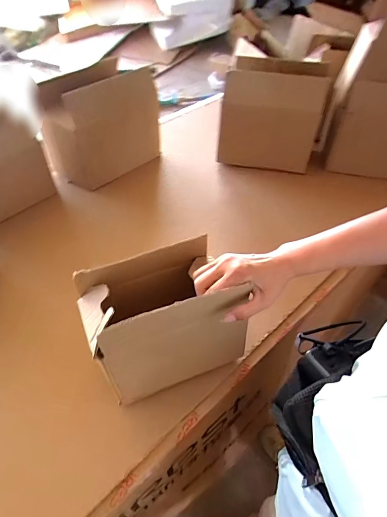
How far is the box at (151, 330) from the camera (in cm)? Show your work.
Opposite edges: (85, 336), (250, 288)
Real size ≈ 23.7 cm
Size in pixels = √((250 − 85)² + (336 − 288)²) = 172 px
Focal length ≈ 340 px
Depth = focal length × real size ÷ size in pixels = 340 × 23.7 ÷ 172 = 46.8 cm
